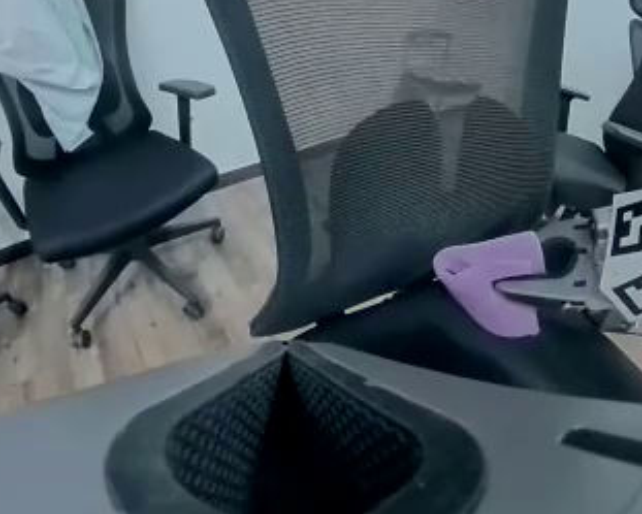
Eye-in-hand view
Q1. What's the camera depth reading for the point at column 98, row 17?
(a) 618 mm
(b) 2164 mm
(c) 1156 mm
(d) 4051 mm
A1. a

Q2. For this image, is the camera closer to the point at column 108, row 52 or not, when compared with the point at column 413, row 261?
(a) No
(b) Yes
A2. a

Q3. From this vantage point, how far off is the point at column 195, row 62?
(a) 1842 mm
(b) 976 mm
A3. b

Q4. Next: the point at column 490, row 283 or the point at column 98, row 89, which is closer to the camera?
(a) the point at column 98, row 89
(b) the point at column 490, row 283
A4. b

Q5. From the camera, how far is the point at column 106, row 356?
(a) 819 mm
(b) 1381 mm
A5. a

Q6. What's the distance between the point at column 98, row 17 and the point at column 106, row 356?
(a) 738 mm
(b) 1052 mm
A6. b

